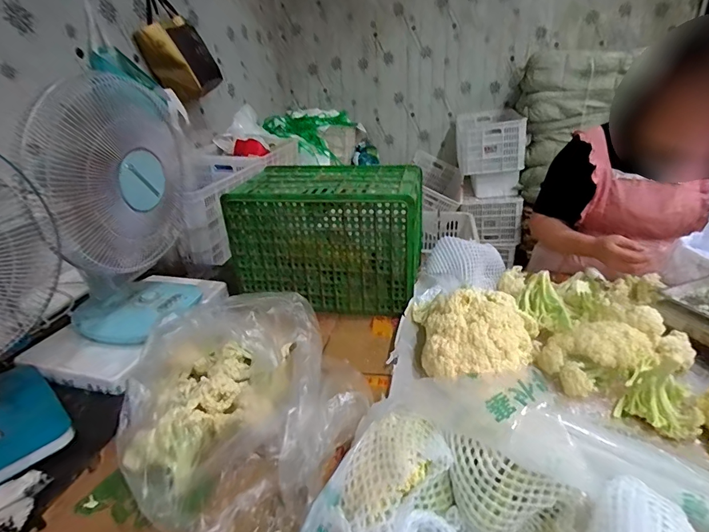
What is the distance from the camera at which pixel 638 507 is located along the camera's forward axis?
0.424 metres

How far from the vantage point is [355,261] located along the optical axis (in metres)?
1.043

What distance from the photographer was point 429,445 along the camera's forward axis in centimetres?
50.4

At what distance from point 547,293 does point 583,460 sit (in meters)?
0.546

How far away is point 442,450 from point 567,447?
0.145 m

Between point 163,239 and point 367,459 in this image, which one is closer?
point 367,459

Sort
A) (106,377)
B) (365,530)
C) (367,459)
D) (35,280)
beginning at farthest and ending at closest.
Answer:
(106,377) → (35,280) → (367,459) → (365,530)

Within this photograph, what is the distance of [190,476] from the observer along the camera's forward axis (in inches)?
23.75

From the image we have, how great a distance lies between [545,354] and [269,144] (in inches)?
82.12

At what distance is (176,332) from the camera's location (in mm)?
719

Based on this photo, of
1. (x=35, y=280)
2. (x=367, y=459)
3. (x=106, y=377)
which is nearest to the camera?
(x=367, y=459)

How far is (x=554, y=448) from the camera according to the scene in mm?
468

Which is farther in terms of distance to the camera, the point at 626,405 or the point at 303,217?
the point at 303,217

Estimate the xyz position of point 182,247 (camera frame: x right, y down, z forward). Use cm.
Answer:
(-64.0, -6.9, 147.0)

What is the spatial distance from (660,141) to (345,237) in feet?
2.827

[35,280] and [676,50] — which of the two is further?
[676,50]

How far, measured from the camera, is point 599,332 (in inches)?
30.76

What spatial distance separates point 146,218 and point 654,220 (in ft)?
4.230

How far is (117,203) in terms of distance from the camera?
835mm

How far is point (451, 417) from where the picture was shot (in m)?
0.547

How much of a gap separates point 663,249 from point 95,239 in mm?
1442

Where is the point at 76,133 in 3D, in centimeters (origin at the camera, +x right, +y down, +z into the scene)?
(-51.9, -24.9, 74.1)

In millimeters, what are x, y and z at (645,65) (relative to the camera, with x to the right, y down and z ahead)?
(686, -473, 935)
